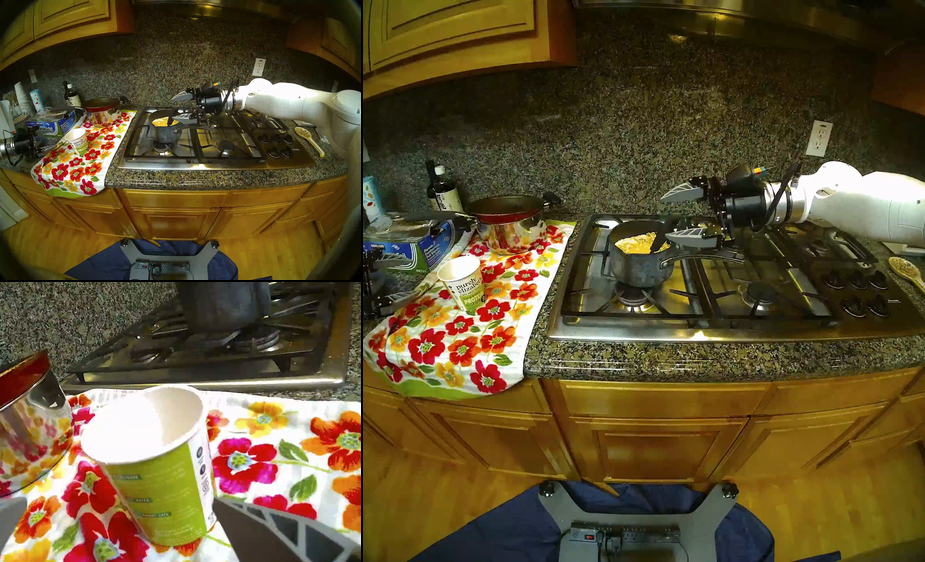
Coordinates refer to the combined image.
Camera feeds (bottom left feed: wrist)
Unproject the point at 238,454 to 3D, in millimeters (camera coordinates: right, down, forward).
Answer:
(55, 30, 276)

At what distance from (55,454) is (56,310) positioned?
1.449ft

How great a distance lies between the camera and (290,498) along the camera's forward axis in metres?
0.22

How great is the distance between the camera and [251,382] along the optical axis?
37.3 centimetres

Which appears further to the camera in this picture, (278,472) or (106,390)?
(106,390)

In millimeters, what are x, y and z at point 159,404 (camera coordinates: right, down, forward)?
(-14, -14, 222)

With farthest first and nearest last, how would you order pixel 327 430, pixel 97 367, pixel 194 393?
pixel 97 367, pixel 327 430, pixel 194 393

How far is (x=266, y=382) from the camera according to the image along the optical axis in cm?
36.2

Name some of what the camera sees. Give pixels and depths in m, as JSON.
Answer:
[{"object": "cup", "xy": [154, 457], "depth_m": 0.157}]

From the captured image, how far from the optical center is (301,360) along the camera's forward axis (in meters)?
0.38

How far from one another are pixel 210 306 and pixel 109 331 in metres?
0.41

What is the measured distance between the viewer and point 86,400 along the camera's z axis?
461 mm

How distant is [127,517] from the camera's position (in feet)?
0.78

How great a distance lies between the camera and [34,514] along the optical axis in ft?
0.89

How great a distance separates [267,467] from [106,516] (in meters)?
0.14

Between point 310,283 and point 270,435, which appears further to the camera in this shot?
point 310,283

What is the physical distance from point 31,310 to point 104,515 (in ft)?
1.74

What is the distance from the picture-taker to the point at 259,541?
0.09m
